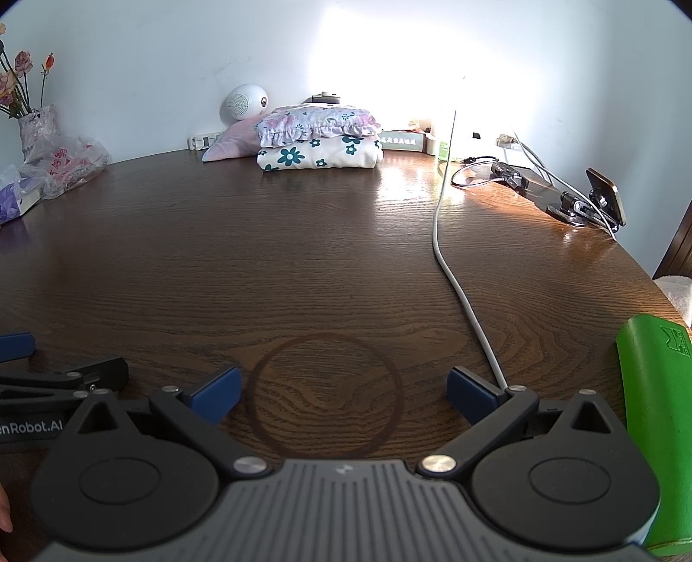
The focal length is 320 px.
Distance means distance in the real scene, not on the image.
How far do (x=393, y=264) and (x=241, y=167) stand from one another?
1.111 ft

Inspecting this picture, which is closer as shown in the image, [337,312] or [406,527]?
[406,527]

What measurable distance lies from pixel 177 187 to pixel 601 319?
51.8 centimetres

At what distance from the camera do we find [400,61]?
512mm

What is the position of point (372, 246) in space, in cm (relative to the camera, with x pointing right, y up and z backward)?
(2.1, 4.0, -26.5)

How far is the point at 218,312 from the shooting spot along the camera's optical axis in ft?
0.654

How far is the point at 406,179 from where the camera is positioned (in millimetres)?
407

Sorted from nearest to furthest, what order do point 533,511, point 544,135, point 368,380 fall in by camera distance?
point 533,511 → point 368,380 → point 544,135

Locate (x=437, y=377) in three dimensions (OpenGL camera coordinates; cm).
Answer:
(4.7, -4.3, -16.2)

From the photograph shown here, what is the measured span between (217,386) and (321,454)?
0.054m

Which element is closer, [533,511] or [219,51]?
[533,511]

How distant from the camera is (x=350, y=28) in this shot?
0.474 meters

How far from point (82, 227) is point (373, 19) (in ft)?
2.029

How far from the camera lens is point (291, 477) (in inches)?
2.06

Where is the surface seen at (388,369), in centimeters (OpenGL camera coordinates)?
(2.2, -3.9, -16.6)

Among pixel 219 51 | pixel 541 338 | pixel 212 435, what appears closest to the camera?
pixel 212 435

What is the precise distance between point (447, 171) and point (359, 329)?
35.3cm

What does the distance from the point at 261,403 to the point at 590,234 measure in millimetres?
399

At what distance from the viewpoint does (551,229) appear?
0.313 metres

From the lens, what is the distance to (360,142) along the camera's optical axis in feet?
1.328

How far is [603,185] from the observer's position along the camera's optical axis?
307 millimetres

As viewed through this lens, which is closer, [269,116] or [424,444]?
[424,444]

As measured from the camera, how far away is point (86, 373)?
0.115 metres
